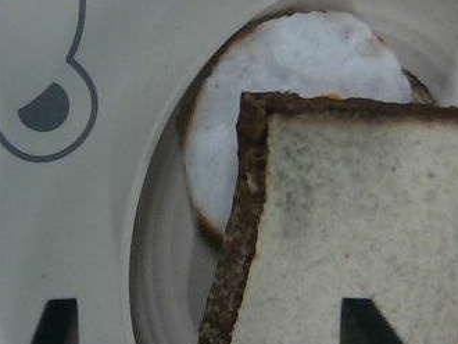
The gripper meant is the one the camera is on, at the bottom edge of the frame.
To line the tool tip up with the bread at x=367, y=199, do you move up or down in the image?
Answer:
Up
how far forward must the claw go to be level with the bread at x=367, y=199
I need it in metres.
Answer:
Approx. 0.043 m
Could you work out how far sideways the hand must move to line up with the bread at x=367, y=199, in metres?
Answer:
0.053 m to the right
